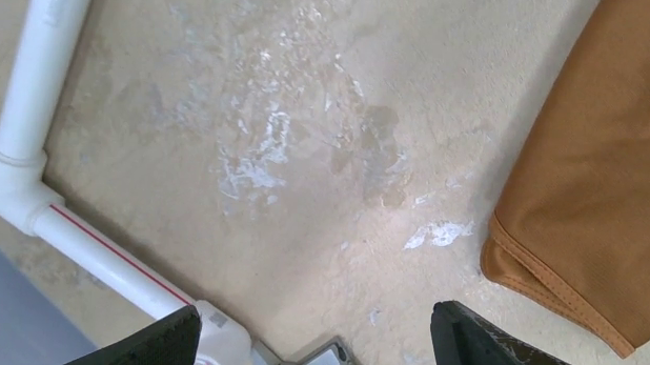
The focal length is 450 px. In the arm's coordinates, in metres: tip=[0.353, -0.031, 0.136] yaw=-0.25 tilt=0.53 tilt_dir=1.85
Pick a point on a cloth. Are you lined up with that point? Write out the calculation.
Cloth: at (642, 204)
Going straight down, the gripper lands at: (393, 202)
Error right in the image ≈ 0.120 m
Error up in the image ≈ 0.015 m
Image right, in the arm's axes = (cos(yaw), sin(yaw)) = (cos(-0.25), sin(-0.25)) = (0.969, -0.247)
Image up, in the arm's axes = (-sin(yaw), cos(yaw)) = (0.247, 0.969)
Move = error right × image right + error up × image up = 0.120 × (0.969, -0.247) + 0.015 × (0.247, 0.969) = (0.120, -0.015) m
Target = tip + move = (0.353, -0.031) + (0.120, -0.015) = (0.473, -0.046) m
Length of the move = √(0.120² + (-0.015)²) = 0.121 m
Lined up (within 0.02 m)? 0.121 ≥ 0.02, so no
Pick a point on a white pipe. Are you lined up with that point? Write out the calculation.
White pipe: at (59, 17)
Going straight down, the gripper lands at: (393, 202)
Error right in the image ≈ -0.178 m
Error up in the image ≈ 0.096 m
Image right, in the arm's axes = (cos(yaw), sin(yaw)) = (cos(-0.25), sin(-0.25)) = (0.969, -0.247)
Image up, in the arm's axes = (-sin(yaw), cos(yaw)) = (0.247, 0.969)
Move = error right × image right + error up × image up = -0.178 × (0.969, -0.247) + 0.096 × (0.247, 0.969) = (-0.149, 0.137) m
Target = tip + move = (0.353, -0.031) + (-0.149, 0.137) = (0.204, 0.106) m
Length of the move = √((-0.149)² + 0.137²) = 0.202 m
Lined up (within 0.02 m)? 0.202 ≥ 0.02, so no
